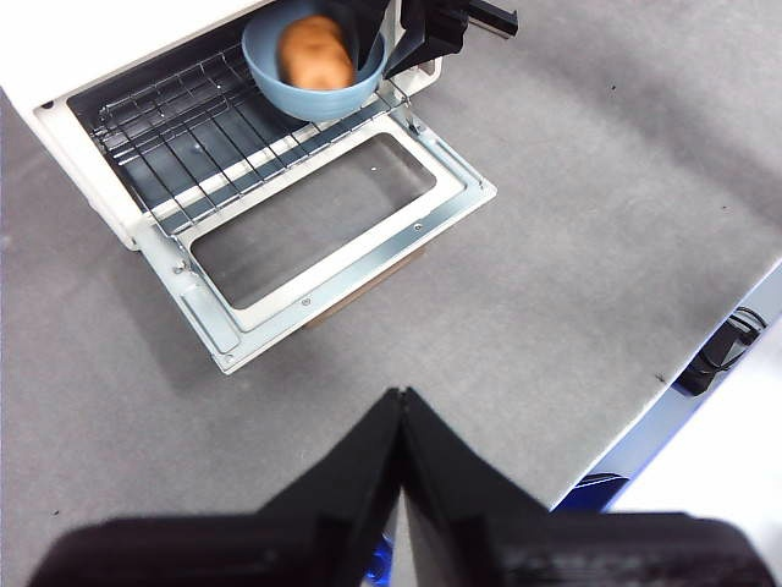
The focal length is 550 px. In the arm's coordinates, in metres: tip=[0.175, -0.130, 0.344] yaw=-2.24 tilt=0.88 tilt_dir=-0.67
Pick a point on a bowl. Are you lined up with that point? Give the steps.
Bowl: pixel (275, 80)
Where the gripper would land if lowered vertically: (407, 560)
Offset right in the image ~ -0.106 m
Offset up in the image ~ 0.356 m
Image right, in the arm's axes = (cos(yaw), sin(yaw)) = (cos(-2.24), sin(-2.24)) = (-0.620, -0.784)
Image up, in the arm's axes = (-sin(yaw), cos(yaw)) = (0.784, -0.620)
Move = offset right * image right + offset up * image up = -0.106 * (-0.620, -0.784) + 0.356 * (0.784, -0.620) = (0.345, -0.138) m
Target = tip + move = (0.175, -0.130) + (0.345, -0.138) = (0.520, -0.268) m
Distance to move = sqrt(0.345**2 + (-0.138)**2) = 0.372 m
Lined up (within 0.02 m)? 0.372 >= 0.02, so no
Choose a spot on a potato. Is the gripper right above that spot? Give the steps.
Potato: pixel (317, 53)
Where the gripper would land if lowered vertically: (407, 560)
Offset right in the image ~ -0.069 m
Offset up in the image ~ 0.375 m
Image right, in the arm's axes = (cos(yaw), sin(yaw)) = (cos(-2.24), sin(-2.24)) = (-0.620, -0.784)
Image up, in the arm's axes = (-sin(yaw), cos(yaw)) = (0.784, -0.620)
Move = offset right * image right + offset up * image up = -0.069 * (-0.620, -0.784) + 0.375 * (0.784, -0.620) = (0.337, -0.178) m
Target = tip + move = (0.175, -0.130) + (0.337, -0.178) = (0.512, -0.308) m
Distance to move = sqrt(0.337**2 + (-0.178)**2) = 0.381 m
Lined up (within 0.02 m)? 0.381 >= 0.02, so no
